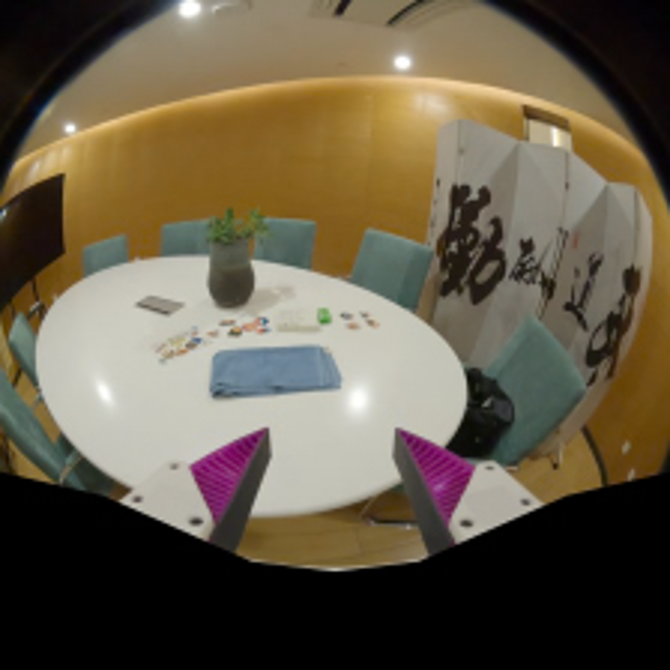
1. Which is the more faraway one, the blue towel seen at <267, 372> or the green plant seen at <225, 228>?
Probably the green plant.
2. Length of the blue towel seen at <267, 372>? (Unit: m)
That's around 0.353m.
